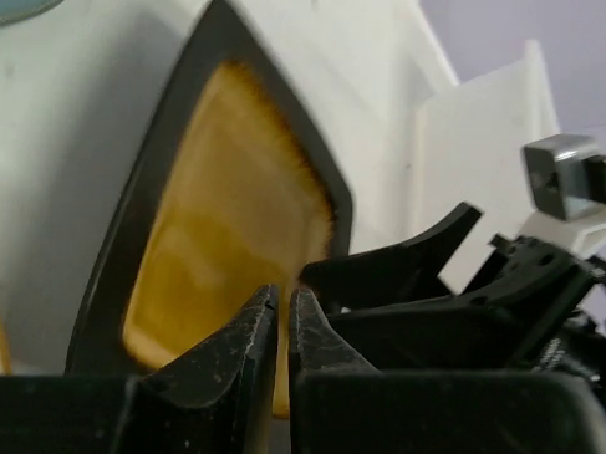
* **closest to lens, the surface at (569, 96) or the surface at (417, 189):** The surface at (417, 189).
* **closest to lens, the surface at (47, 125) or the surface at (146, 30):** The surface at (47, 125).
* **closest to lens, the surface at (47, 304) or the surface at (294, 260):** The surface at (47, 304).
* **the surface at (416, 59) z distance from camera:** 56.8 centimeters.
